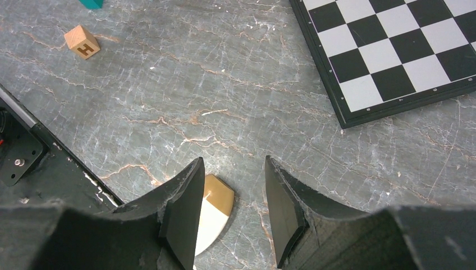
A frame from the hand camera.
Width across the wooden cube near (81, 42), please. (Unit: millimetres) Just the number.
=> 37
